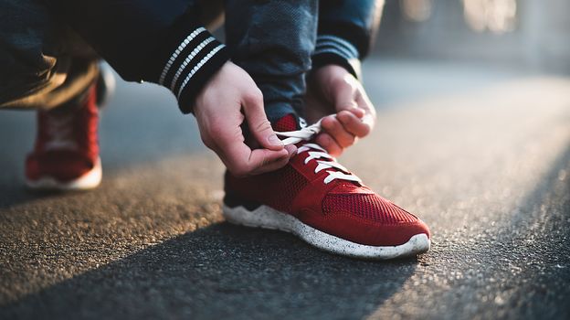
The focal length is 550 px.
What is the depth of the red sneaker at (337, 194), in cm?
72.1
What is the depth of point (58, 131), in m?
1.042
